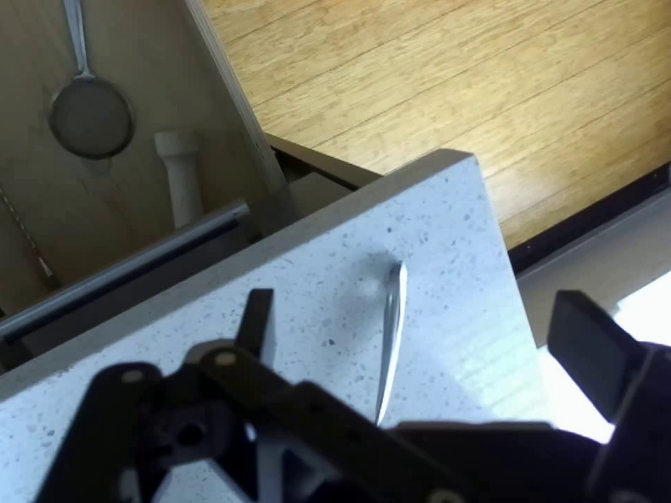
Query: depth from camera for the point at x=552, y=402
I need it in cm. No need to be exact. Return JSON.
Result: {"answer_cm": 34}
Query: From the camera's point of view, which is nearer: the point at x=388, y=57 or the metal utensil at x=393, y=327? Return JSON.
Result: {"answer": "metal utensil at x=393, y=327"}
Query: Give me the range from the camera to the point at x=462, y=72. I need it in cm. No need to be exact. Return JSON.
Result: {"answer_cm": 144}
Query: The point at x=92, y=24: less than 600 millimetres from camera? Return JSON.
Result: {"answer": true}
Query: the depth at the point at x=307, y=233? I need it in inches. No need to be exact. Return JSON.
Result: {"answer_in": 10}
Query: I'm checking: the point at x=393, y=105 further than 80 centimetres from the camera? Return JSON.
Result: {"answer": true}
